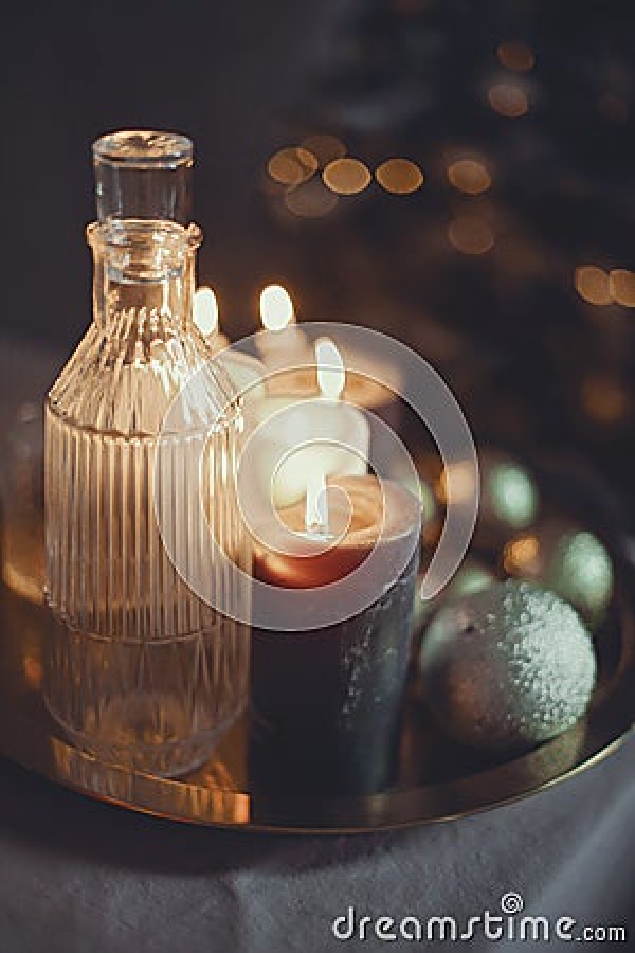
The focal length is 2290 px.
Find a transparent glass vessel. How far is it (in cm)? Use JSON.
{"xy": [109, 475], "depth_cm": 88.6}
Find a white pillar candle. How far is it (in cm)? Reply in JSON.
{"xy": [303, 437], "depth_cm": 96.8}
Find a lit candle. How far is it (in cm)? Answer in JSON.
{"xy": [335, 659], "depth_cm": 87.9}
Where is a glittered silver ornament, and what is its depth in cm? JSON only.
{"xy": [506, 668], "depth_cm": 89.6}
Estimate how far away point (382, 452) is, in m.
1.019
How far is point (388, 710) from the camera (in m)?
0.899
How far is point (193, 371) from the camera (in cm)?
88.9
